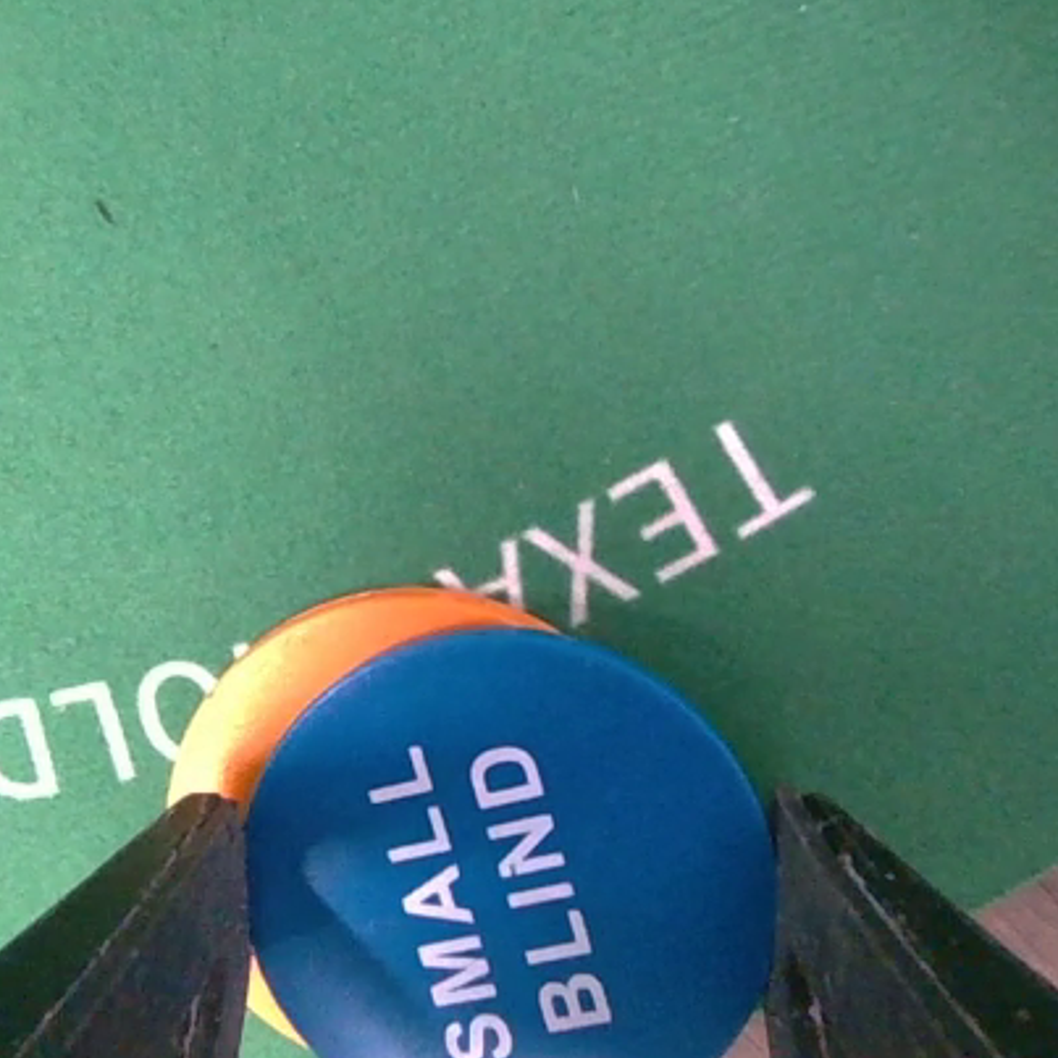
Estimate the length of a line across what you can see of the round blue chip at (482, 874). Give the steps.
True size: about 4.6 cm
Edges: (250, 874), (773, 874)
Size in the image = 773 - 250 = 523 px
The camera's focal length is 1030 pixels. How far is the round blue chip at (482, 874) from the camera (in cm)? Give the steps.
Depth = focal length * true size / size in the image = 1030 * 4.6 / 523 = 9.1 cm
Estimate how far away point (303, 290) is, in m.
0.095
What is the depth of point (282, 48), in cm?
9.3
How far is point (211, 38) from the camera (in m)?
0.093
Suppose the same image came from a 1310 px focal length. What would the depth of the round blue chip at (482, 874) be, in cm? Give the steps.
Depth = focal length * true size / size in the image = 1310 * 4.6 / 523 = 11.5 cm
